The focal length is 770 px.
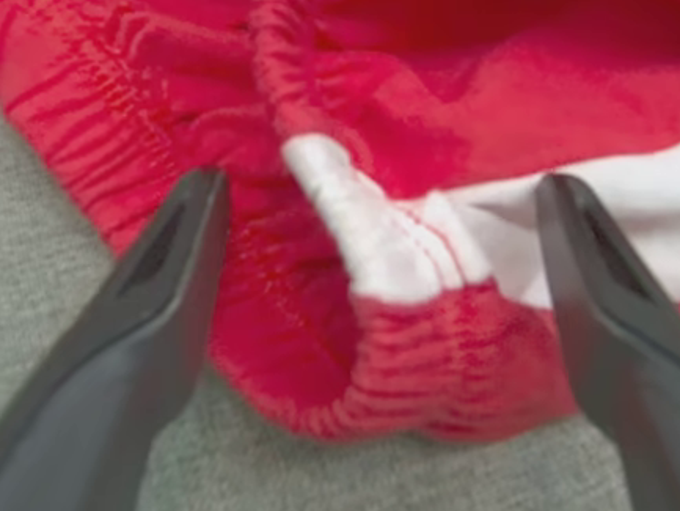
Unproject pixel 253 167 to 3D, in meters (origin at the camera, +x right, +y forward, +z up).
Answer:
(-0.013, 0.112, 0.013)

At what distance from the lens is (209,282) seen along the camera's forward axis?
91 mm

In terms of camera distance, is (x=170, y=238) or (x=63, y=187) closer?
(x=170, y=238)

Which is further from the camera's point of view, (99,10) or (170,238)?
(99,10)

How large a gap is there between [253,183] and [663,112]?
2.48 inches

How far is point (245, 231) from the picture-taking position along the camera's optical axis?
11.2cm

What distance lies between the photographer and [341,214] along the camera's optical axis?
88 millimetres

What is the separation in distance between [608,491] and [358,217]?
0.058 metres

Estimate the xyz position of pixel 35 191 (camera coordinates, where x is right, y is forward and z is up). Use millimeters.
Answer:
(-45, 113, 10)

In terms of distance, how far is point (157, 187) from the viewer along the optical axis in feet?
0.356

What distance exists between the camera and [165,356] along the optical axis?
0.262 feet

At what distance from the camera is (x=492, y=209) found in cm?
10.0

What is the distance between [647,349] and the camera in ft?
0.252

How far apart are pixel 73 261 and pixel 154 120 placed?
2.3 centimetres

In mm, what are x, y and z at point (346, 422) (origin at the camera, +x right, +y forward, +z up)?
(1, 96, -20)

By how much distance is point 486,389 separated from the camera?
0.101 metres

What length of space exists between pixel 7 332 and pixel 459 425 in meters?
0.061

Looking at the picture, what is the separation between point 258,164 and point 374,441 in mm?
42

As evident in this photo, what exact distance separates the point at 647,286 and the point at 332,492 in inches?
1.92

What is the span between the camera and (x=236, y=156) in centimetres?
11.2
